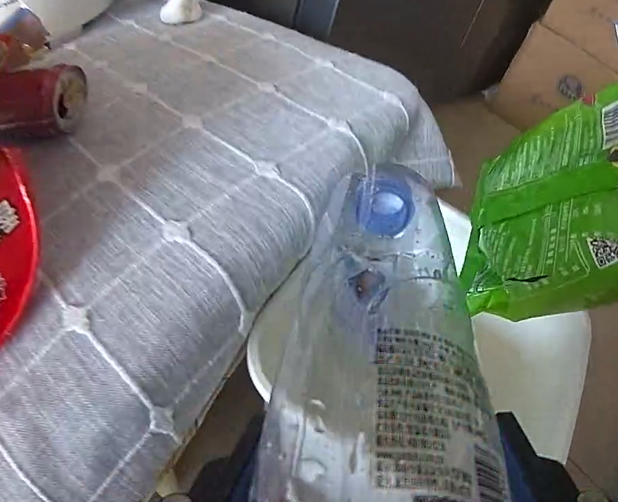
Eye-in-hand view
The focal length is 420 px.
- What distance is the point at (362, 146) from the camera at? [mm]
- Approximately 295 millimetres.
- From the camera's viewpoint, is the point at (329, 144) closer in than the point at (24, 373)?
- no
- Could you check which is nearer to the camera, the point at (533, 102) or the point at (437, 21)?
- The point at (437, 21) is closest.
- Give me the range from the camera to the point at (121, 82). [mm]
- 309 millimetres or so.
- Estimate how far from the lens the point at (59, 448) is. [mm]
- It's roughly 148 millimetres from the lens.
